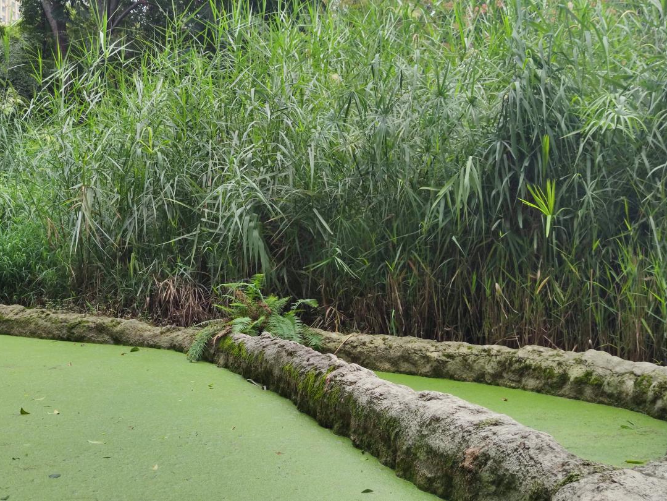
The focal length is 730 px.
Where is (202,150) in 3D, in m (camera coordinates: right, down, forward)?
(-0.75, -0.57, 4.12)

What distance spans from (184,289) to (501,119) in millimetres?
1884

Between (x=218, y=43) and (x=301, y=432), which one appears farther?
(x=218, y=43)

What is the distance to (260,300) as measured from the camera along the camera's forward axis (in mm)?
3526

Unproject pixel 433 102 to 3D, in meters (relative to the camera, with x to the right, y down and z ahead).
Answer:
(0.46, -0.68, 3.38)

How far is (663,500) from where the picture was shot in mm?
1382

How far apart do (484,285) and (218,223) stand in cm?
145

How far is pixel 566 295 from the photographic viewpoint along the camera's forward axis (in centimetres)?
308

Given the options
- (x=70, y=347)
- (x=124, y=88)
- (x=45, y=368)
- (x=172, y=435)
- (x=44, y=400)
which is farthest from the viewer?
(x=124, y=88)

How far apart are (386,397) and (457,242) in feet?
4.02

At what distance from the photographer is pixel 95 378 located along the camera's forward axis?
2.95 meters

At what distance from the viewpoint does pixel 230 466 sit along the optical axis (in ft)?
6.24

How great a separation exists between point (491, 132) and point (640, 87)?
2.13 ft

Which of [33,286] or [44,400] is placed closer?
[44,400]

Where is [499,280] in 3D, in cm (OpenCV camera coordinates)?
(73, 13, 322)

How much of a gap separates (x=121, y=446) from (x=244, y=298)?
146 cm

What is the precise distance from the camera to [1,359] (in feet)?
10.9

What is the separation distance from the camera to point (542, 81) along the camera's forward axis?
3.18 meters

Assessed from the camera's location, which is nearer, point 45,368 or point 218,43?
point 45,368

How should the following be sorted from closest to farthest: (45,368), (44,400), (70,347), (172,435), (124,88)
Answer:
(172,435), (44,400), (45,368), (70,347), (124,88)

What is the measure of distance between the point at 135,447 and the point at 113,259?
2.38 metres

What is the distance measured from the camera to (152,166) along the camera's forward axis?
405cm

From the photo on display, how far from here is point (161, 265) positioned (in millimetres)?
4028
